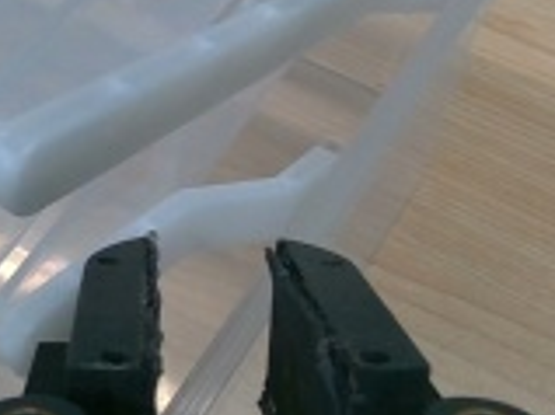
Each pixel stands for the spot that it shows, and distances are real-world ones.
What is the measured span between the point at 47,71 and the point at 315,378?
0.20 metres

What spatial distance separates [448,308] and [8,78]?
160 mm

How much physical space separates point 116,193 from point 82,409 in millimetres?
170

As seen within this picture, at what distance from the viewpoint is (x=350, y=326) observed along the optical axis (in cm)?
8.2

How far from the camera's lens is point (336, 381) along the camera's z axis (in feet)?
0.26

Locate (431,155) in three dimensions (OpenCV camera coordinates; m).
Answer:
(0.046, -0.016, 0.246)

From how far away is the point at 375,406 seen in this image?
0.07m

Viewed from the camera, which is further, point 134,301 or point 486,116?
point 486,116

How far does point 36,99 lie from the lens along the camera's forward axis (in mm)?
250

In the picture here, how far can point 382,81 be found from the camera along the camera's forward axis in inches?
10.24

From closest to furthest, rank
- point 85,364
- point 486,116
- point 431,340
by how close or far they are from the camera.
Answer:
point 85,364 → point 431,340 → point 486,116

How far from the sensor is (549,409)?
20.5 cm

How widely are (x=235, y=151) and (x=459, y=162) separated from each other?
0.223 feet

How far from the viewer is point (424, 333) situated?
215 millimetres

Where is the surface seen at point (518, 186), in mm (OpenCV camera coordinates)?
(70, -6, 240)

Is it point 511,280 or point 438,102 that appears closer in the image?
point 511,280

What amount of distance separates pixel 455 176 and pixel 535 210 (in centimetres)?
2.4

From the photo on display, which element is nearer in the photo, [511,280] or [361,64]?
[511,280]

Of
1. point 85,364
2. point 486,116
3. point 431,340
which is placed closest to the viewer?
point 85,364

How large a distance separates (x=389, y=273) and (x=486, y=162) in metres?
0.05

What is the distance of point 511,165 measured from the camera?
0.801ft

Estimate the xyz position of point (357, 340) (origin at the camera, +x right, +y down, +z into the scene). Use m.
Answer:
(0.008, 0.014, 0.079)

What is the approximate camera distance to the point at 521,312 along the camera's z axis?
0.717 ft
